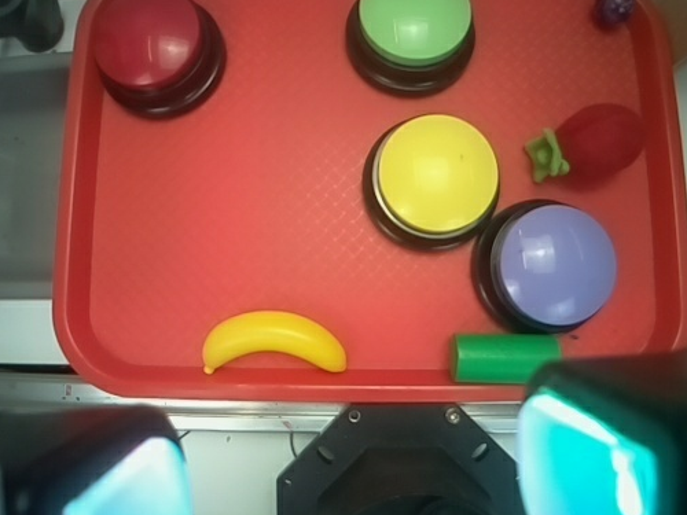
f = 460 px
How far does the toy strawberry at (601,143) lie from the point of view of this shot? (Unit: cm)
about 26.2 cm
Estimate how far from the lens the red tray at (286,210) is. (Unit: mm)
about 297 mm
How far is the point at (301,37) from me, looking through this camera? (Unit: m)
about 0.313 m
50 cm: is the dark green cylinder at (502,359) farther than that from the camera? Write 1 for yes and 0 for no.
0
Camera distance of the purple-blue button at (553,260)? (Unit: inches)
about 10.1 in
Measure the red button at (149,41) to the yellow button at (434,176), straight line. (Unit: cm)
about 19.3 cm
